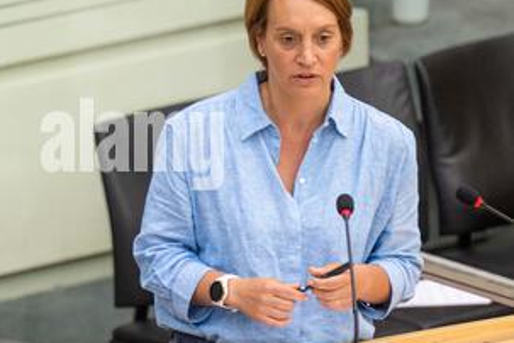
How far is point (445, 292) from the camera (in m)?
8.978
